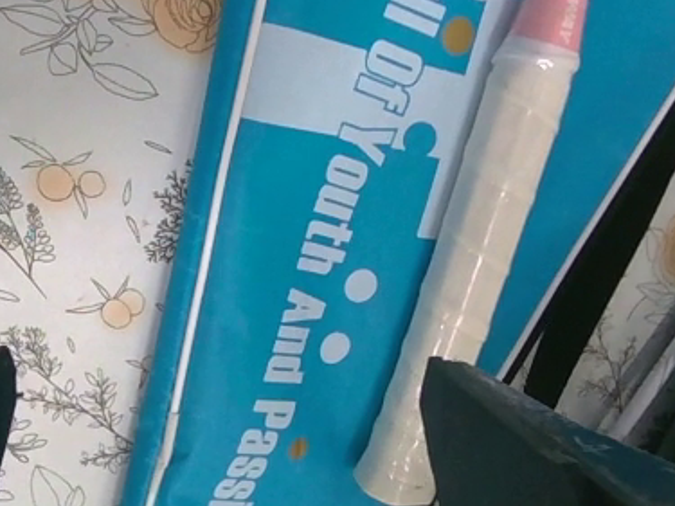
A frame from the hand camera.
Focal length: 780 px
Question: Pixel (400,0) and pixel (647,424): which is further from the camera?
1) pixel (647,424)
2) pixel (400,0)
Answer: 1

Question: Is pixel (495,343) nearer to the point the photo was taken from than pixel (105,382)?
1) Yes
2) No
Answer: 2

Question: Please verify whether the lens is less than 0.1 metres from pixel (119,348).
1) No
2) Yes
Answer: 1

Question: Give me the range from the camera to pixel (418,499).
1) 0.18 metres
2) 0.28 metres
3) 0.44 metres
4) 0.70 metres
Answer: 2

